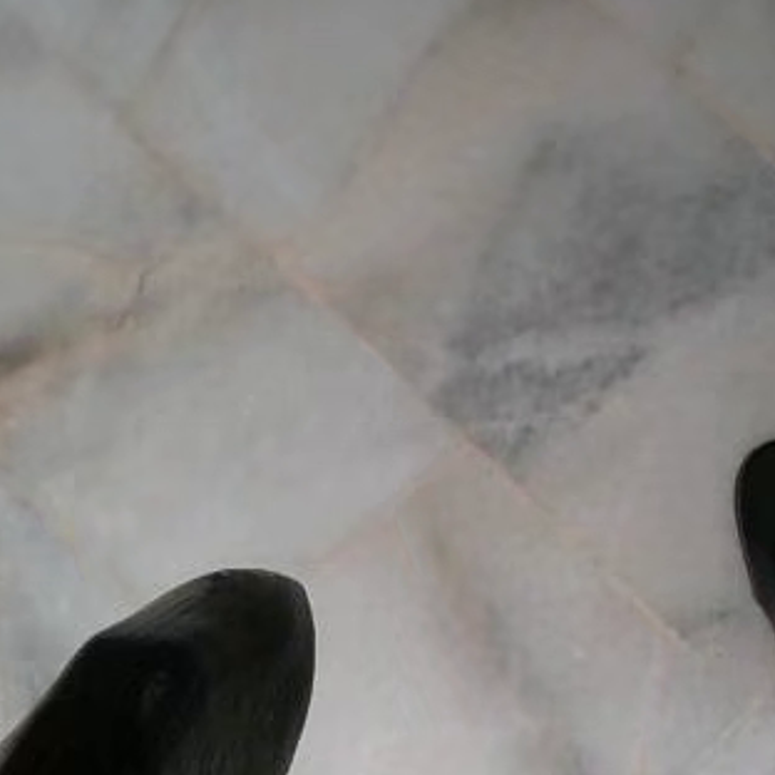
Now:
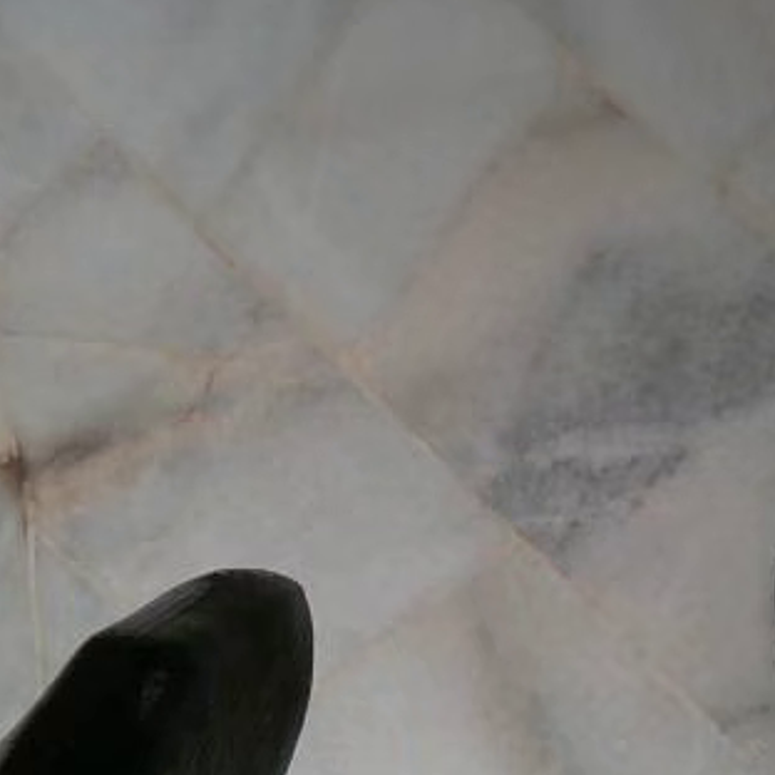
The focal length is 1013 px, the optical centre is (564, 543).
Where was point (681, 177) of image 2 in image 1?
[634, 57]
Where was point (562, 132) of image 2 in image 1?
[506, 9]
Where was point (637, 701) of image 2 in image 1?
[594, 609]
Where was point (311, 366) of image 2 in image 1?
[249, 268]
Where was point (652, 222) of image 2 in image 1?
[603, 107]
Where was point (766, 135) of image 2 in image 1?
[723, 10]
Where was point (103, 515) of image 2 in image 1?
[38, 429]
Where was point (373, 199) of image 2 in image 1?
[307, 85]
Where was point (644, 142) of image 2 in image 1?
[594, 19]
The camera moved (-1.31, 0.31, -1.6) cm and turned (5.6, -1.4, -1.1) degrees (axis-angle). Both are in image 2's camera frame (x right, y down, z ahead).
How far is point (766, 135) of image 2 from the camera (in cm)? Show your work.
Match in image 1: (723, 10)
Lens distortion: small
Without the rotation = (723, 10) rotated by (-5.6, 1.4, 1.1) degrees = (750, 132)
Parallax in x = 750 - 766 = -16 px
Pixels from centre = 750 - 564 = 186 px
Depth = (focal length · move right - pixels from centre · move ahead) / parallax = (1013 · (-1.31) - 186 · (-1.6)) / (-16) = (-1327.03 - (-297.6)) / (-16) = -1029.43 / (-16) = 64.3 cm
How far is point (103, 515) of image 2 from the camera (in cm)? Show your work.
Match in image 1: (38, 429)
Lens distortion: small
Without the rotation = (38, 429) rotated by (-5.6, 1.4, 1.1) degrees = (74, 520)
Parallax in x = 74 - 103 = -29 px
Pixels from centre = 74 - 564 = -490 px
Depth = (focal length · move right - pixels from centre · move ahead) / parallax = (1013 · (-1.31) - (-490) · (-1.6)) / (-29) = (-1327.03 - 784) / (-29) = -2111.03 / (-29) = 72.8 cm
